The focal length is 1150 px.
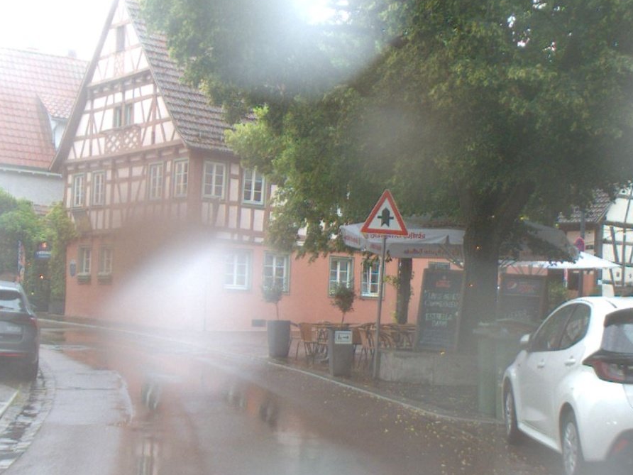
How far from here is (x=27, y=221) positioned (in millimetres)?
45724

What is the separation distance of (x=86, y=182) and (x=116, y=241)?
3.05m

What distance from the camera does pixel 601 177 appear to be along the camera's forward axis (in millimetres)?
17216

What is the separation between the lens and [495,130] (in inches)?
703

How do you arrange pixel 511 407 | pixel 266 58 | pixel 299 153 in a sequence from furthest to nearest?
pixel 299 153
pixel 266 58
pixel 511 407

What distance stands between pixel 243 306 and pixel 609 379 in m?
27.9

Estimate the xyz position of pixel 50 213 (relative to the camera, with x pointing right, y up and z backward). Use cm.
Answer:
(-987, 85, -4248)

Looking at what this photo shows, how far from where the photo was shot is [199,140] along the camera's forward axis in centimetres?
3554

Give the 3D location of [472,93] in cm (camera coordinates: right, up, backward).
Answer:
(204, 178, -1505)

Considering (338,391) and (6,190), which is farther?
(6,190)

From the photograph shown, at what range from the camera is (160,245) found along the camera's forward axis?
37217 millimetres

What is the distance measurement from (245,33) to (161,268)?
65.1 ft

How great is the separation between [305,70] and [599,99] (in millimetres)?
5833

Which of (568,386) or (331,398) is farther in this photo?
(331,398)

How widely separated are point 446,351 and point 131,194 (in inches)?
827

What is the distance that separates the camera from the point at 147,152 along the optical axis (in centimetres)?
3759

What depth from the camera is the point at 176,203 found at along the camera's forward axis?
36.2 metres

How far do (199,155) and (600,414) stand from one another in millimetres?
27774

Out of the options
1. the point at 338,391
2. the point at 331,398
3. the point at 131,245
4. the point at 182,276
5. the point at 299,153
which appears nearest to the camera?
the point at 331,398

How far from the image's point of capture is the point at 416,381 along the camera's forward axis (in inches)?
740

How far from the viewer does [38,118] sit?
51.3 meters

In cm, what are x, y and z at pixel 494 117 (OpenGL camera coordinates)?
(236, 150, -1528)

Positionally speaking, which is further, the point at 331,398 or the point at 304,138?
the point at 304,138
